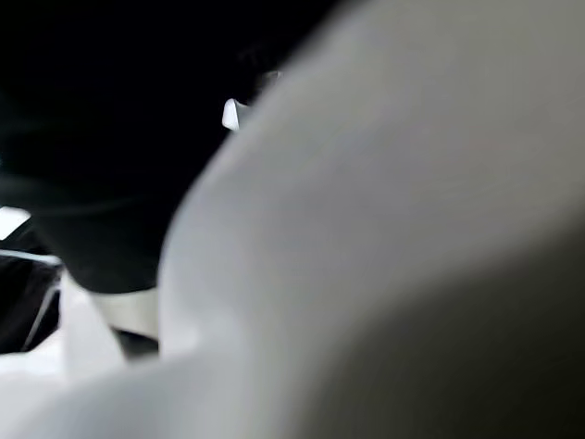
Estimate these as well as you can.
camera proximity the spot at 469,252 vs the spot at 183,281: The spot at 469,252.
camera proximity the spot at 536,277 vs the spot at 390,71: The spot at 536,277.
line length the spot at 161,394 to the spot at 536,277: 0.153 metres.
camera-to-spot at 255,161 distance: 0.122 metres.
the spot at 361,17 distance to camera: 0.116 metres.
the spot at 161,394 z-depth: 0.122 metres.
